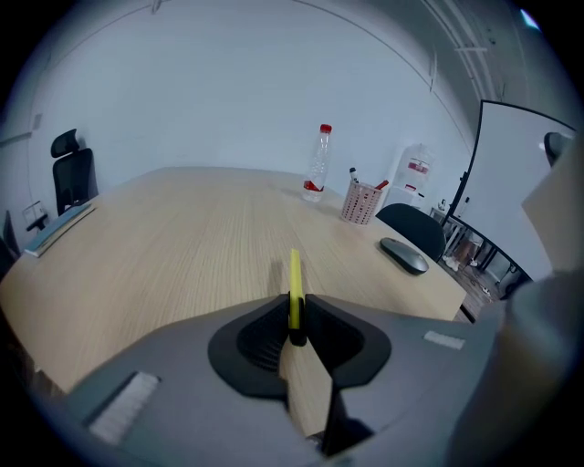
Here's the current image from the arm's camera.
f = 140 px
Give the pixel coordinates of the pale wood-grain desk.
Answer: (182,238)
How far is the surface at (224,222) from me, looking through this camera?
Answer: The surface at (224,222) sits 22.7 cm from the camera.
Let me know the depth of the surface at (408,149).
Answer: Relative to the camera, the surface at (408,149) sits at a depth of 98.8 cm.
